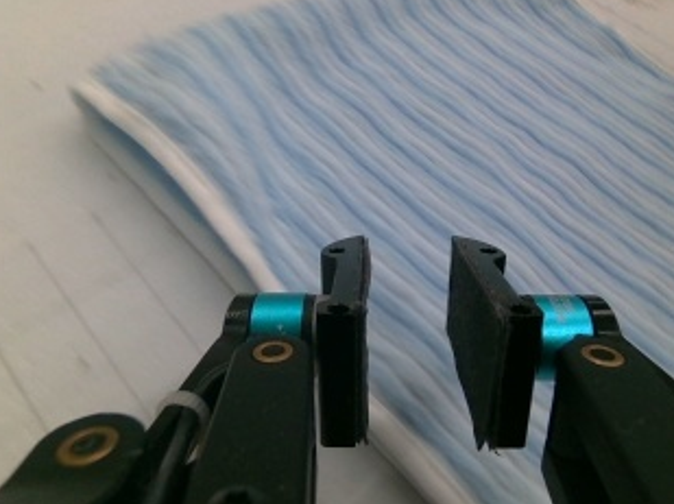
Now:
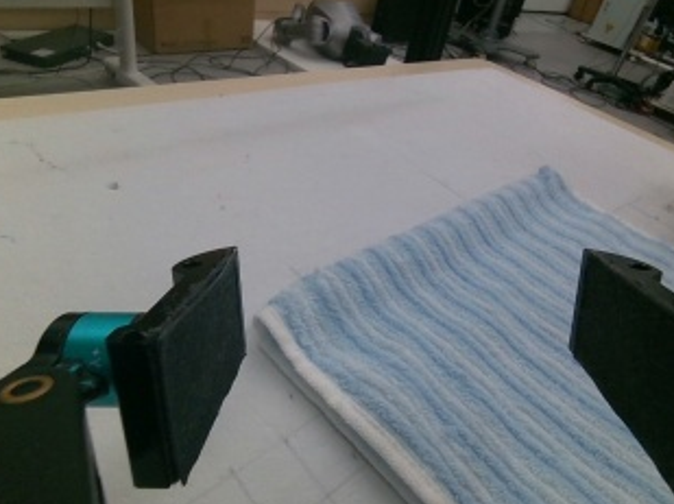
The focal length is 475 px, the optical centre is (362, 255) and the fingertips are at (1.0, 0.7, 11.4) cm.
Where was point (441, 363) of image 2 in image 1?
[283, 142]
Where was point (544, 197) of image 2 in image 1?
out of view
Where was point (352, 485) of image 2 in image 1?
[162, 255]
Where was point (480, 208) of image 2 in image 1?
out of view
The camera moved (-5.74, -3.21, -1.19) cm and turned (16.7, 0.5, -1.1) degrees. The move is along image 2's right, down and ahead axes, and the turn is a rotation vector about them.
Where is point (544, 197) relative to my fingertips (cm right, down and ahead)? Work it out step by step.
Match in image 1: out of view, so can't triangulate
Estimated depth ≈ 34.1 cm
Right of the camera = (x − centre x) × depth / focal length = (544 − 362) × 34.1 / 475 = 13.1 cm
Down from the camera = (y − centre y) × depth / focal length = (197 − 255) × 34.1 / 475 = -4.2 cm
Offset = (right, down, depth) − fingertips = (13.1, -4.2, 34.1) − (1.0, 0.7, 11.4) = (12.1, -4.9, 22.7) cm
Would closing now pinch that exact spot? no
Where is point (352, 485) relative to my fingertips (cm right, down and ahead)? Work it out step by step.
Match in image 1: (162, 255)
Lens distortion: small
Without the rotation = (162, 255) rotated by (-16.7, -0.5, 1.1) degrees = (147, 394)
Disparity in x = 147 − 352 = -205 px
Pixels from centre = 147 − 362 = -215 px
Depth = (focal length × move right − pixels from centre × move ahead) / disparity = (475 × (-5.74) − (-215) × (-1.19)) / (-205) = (-2726.5 − 255.85) / (-205) = -2982.35 / (-205) = 14.5 cm
Right of the camera = (x − centre x) × depth / focal length = (352 − 362) × 14.5 / 475 = -0.3 cm
Down from the camera = (y − centre y) × depth / focal length = (485 − 255) × 14.5 / 475 = 7.0 cm
Offset = (right, down, depth) − fingertips = (-0.3, 7.0, 14.5) − (1.0, 0.7, 11.4) = (-1.3, 6.3, 3.1) cm
Would closing now pinch that exact spot? no
